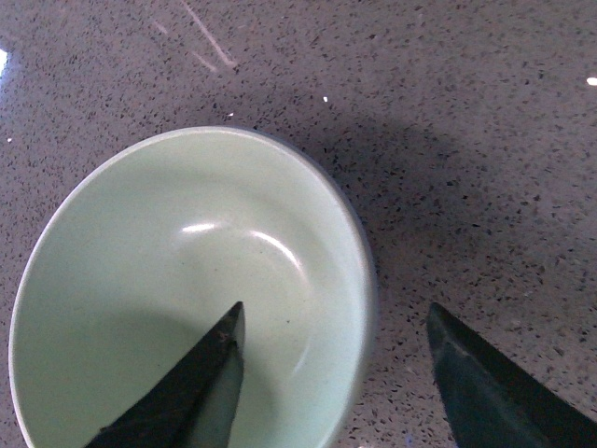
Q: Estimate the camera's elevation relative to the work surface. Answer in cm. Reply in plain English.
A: It's 18.2cm up.
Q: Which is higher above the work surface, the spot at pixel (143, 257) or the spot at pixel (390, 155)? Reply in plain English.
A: It's the spot at pixel (143, 257).
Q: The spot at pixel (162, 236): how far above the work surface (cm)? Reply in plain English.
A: It's 2.5cm up.
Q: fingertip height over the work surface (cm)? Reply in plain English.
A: The drop is 8.3cm.
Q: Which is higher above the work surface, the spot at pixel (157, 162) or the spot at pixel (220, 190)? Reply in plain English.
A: It's the spot at pixel (157, 162).
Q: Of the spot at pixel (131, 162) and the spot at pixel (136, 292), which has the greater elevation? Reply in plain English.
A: The spot at pixel (131, 162) is higher.
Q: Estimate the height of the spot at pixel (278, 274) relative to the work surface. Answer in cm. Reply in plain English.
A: It's 0.0cm up.
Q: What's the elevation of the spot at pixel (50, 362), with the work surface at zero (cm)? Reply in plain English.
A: It's 6.5cm up.
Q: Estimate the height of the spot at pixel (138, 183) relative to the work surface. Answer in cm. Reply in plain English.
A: Its height is 5.3cm.
